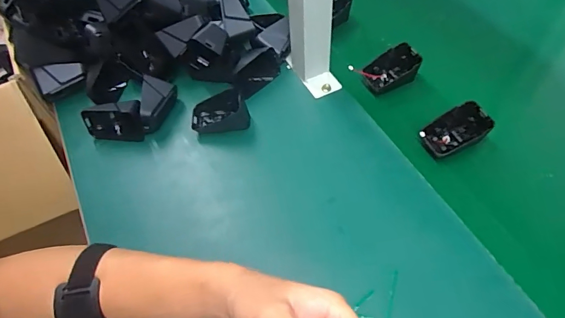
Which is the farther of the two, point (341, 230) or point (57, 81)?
point (57, 81)

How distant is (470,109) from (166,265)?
0.37m

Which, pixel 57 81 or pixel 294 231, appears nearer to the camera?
pixel 294 231

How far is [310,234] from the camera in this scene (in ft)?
1.39

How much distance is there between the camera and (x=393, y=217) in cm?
41.9

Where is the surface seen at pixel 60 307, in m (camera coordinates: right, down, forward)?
(-0.178, 0.119, 0.318)

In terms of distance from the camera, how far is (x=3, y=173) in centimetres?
46.5

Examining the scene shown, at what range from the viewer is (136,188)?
0.45 metres

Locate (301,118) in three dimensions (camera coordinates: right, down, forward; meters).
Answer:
(0.025, -0.052, 0.504)

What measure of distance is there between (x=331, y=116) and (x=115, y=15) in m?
0.29

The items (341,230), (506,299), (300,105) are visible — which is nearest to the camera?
(506,299)

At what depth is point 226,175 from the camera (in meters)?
0.46

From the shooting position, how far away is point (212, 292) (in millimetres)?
310

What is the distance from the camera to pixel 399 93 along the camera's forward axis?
548 millimetres

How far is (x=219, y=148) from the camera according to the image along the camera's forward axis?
0.48 m

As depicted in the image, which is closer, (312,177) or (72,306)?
(72,306)

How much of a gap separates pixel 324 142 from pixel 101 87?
0.31 metres

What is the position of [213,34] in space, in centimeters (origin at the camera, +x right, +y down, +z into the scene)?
(-8.7, -15.6, 49.7)

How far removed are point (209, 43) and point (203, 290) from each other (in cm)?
29.9

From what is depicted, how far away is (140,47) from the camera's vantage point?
531 mm

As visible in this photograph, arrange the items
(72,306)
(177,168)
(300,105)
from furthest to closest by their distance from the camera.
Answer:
(300,105), (177,168), (72,306)

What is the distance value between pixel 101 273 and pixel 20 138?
252 mm

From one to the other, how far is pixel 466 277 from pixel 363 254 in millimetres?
97
